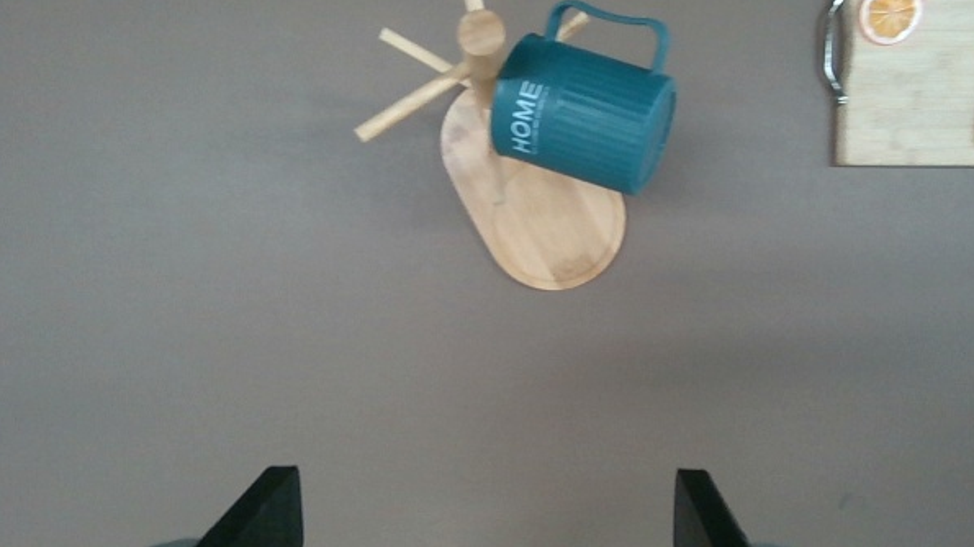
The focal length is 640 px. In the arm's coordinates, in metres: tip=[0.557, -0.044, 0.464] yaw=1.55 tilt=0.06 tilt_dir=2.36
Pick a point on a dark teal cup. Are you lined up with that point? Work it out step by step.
Dark teal cup: at (585, 113)
Spot straight below the gripper: (497, 310)
Offset right in the image ~ 0.057 m
Offset up in the image ~ 0.142 m
Image right, in the arm's axes = (cos(yaw), sin(yaw)) = (cos(1.55), sin(1.55)) = (0.021, 1.000)
Image up, in the arm's axes = (-sin(yaw), cos(yaw)) = (-1.000, 0.021)
Move = offset right * image right + offset up * image up = 0.057 * (0.021, 1.000) + 0.142 * (-1.000, 0.021) = (-0.141, 0.060) m
Goal = tip + move = (0.557, -0.044) + (-0.141, 0.060) = (0.416, 0.016) m
Length of the move = sqrt((-0.141)**2 + 0.060**2) = 0.153 m
Lined up (within 0.02 m)? 0.153 >= 0.02, so no
